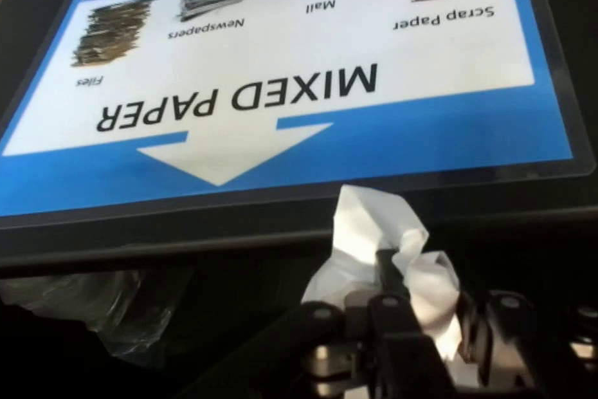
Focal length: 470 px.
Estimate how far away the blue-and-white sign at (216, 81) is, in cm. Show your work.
Physical size ≈ 28.3 cm
Endpoints: (22, 101), (542, 48)
Size in the image = √((542 − 22)² + (101 − 48)²) = 523 px
Depth = focal length × physical size / size in the image = 470 × 28.3 / 523 = 25.4 cm
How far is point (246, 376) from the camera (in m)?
0.095
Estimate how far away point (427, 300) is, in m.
0.145
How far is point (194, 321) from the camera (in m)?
0.443
